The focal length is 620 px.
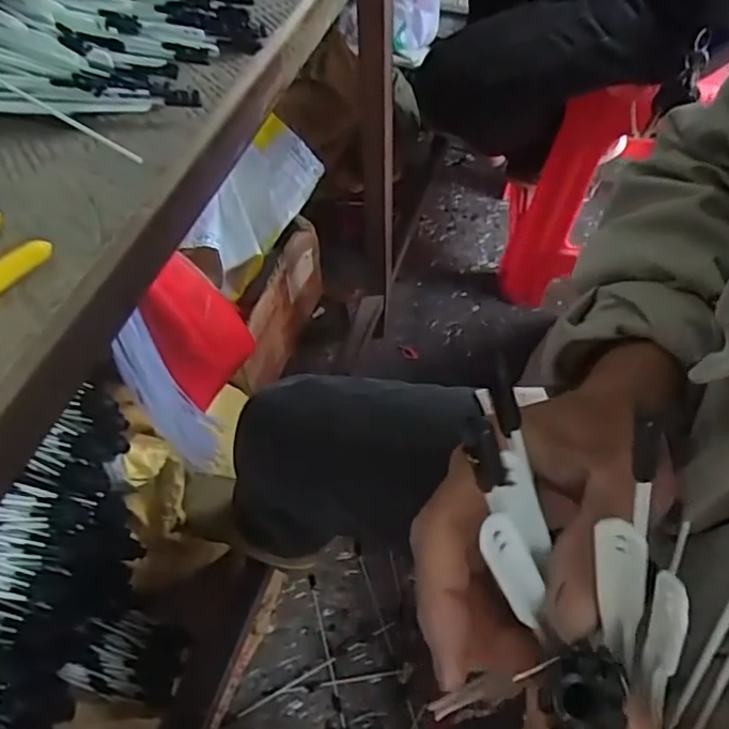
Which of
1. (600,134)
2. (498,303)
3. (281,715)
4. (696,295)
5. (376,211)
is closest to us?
(696,295)

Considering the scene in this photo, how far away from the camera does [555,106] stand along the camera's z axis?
1.021 m

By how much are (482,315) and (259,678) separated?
816 millimetres

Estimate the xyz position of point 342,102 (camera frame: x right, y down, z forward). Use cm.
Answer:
(-5.1, -60.6, 144.1)

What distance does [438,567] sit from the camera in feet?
0.584

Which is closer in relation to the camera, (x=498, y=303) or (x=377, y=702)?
(x=377, y=702)

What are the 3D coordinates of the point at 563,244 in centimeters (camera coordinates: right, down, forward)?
(38.8, -23.4, 121.5)

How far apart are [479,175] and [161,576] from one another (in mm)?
1268

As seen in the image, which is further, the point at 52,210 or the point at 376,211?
the point at 376,211

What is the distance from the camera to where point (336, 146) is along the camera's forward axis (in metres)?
1.441

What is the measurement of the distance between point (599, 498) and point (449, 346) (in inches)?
43.72

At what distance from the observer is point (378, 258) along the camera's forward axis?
5.068 ft

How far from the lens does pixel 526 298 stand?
4.461ft

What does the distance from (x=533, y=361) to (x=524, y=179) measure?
21.45 inches

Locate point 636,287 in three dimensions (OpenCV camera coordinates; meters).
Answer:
(0.128, -0.036, 0.293)

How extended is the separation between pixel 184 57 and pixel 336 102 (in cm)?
112.4

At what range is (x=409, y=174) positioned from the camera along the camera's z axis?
5.060ft

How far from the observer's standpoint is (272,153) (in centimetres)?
116.5

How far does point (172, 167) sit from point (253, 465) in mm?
227

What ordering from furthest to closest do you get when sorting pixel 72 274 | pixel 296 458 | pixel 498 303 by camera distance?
pixel 498 303 → pixel 296 458 → pixel 72 274

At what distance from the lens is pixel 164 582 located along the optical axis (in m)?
0.884

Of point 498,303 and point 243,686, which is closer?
point 243,686

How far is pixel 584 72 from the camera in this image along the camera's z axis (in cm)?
91.6
